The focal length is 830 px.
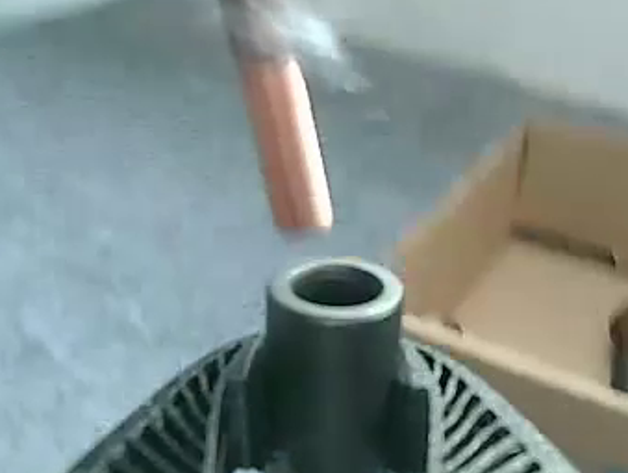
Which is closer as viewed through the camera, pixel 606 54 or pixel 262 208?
pixel 262 208

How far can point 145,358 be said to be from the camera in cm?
33.3

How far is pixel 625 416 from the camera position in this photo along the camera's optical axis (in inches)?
8.80

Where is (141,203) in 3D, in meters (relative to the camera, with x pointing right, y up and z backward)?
(-0.087, 0.017, -0.432)

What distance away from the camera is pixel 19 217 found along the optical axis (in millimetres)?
427

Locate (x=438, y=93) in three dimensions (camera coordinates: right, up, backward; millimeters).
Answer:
(78, 90, -521)

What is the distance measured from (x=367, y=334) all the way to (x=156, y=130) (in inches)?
16.32

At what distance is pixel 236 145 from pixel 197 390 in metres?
0.38

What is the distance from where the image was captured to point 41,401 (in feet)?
1.04

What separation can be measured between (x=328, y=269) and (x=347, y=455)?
0.082 ft

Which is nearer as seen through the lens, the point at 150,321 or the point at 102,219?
the point at 150,321

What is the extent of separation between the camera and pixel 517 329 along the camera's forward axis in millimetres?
327

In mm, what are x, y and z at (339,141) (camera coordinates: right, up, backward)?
(15, 54, -474)

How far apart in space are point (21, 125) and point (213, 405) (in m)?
0.46

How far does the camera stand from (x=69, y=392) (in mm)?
320

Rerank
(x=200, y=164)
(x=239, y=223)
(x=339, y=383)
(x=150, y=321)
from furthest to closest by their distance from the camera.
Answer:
(x=200, y=164) > (x=239, y=223) > (x=150, y=321) > (x=339, y=383)

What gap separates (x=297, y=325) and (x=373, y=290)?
1.5 cm

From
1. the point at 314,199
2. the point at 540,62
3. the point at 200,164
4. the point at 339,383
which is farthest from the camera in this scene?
the point at 540,62

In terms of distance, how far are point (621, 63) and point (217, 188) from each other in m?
0.25

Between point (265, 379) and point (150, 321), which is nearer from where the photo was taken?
point (265, 379)

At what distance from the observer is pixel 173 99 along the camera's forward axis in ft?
1.77

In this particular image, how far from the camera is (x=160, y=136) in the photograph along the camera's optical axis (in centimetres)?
49.5

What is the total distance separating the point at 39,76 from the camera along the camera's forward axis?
58.2 centimetres
